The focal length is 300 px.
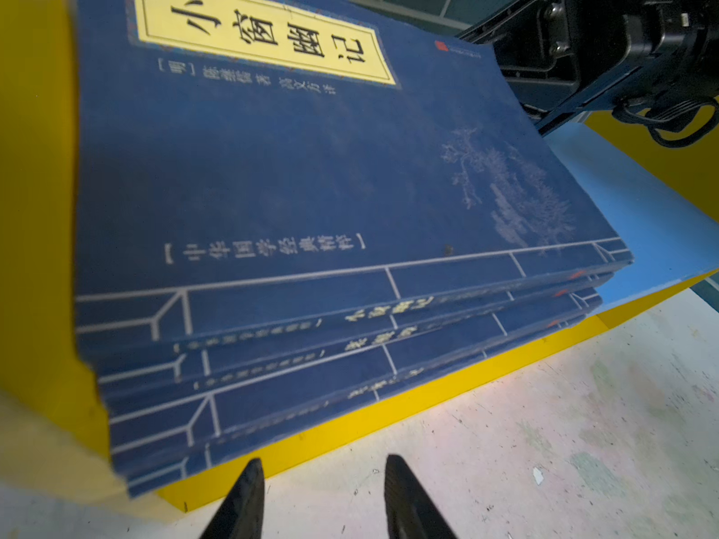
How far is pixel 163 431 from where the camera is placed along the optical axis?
56 mm

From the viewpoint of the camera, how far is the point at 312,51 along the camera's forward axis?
121 millimetres

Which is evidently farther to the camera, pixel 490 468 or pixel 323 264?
pixel 490 468

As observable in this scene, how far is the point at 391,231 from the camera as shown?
9.3 centimetres

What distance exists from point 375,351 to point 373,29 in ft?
0.445

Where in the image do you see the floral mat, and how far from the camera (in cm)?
(557, 444), 29.5 cm

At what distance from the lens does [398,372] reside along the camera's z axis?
0.293 feet

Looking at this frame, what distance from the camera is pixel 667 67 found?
0.197 m

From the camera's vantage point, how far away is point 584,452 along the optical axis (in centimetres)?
30.0

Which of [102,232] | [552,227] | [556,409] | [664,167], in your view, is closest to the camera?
[102,232]

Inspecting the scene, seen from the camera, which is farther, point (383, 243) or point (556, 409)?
point (556, 409)

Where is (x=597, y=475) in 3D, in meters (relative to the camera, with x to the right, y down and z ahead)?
(0.214, 0.175, 0.290)

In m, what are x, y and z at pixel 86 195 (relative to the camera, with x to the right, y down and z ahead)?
(-0.059, -0.015, 0.060)

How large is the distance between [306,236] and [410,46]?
0.405 feet

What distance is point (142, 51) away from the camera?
0.278ft

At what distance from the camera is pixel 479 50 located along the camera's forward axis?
180 millimetres

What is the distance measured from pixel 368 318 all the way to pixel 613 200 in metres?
0.301

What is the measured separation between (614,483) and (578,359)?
0.123 metres
